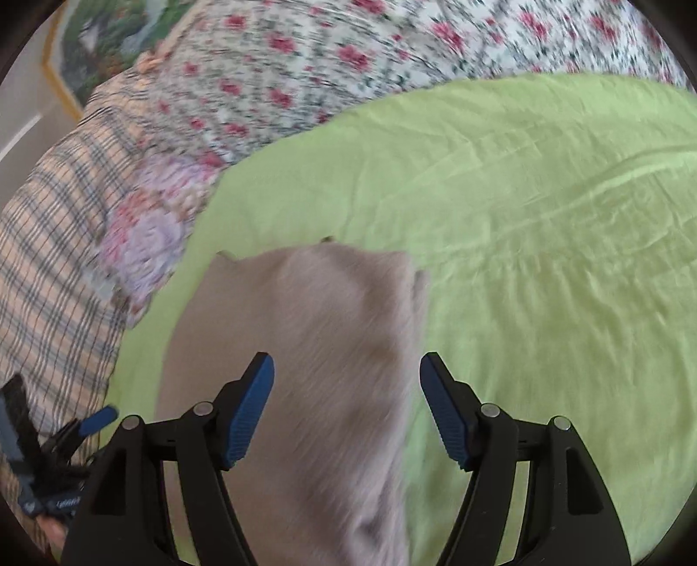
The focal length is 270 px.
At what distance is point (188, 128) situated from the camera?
1.469 ft

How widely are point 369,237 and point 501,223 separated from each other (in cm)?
12.7

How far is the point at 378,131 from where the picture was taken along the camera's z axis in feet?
1.04

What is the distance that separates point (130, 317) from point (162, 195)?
0.928 ft

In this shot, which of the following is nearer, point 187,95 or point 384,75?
point 384,75

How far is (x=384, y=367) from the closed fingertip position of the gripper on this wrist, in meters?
0.02

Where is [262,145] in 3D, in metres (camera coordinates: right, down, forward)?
(-0.166, -0.287, 0.466)

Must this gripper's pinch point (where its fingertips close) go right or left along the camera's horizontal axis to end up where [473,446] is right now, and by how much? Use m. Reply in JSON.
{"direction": "right", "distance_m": 0.036}

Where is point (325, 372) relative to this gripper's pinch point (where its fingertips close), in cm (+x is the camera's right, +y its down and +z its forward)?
(-1.2, 1.0, 1.5)

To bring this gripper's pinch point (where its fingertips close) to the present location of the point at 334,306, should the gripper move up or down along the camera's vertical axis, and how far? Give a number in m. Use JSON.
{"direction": "up", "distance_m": 0.025}

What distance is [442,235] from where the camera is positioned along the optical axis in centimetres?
21.9

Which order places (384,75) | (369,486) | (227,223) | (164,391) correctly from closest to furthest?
(369,486), (164,391), (384,75), (227,223)

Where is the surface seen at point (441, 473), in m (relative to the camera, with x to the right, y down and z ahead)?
(0.056, 0.109, 0.122)

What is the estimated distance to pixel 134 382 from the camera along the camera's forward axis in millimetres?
326

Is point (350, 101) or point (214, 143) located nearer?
point (350, 101)

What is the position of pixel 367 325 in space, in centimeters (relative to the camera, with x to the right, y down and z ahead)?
(1.3, 2.2, 15.6)

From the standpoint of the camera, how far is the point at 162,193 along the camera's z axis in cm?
47.9

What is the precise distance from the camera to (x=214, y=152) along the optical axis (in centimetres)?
50.1

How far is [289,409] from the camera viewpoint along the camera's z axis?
13.4 centimetres

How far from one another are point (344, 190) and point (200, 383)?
0.26m

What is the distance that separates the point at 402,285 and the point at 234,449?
0.422 feet

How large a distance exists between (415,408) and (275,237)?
0.27 meters

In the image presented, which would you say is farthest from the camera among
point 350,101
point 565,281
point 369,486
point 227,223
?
point 227,223

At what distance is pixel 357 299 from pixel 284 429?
0.09 meters

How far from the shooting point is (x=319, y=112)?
1.272ft

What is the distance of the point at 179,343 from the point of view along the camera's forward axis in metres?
0.22

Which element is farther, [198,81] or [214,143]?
[214,143]
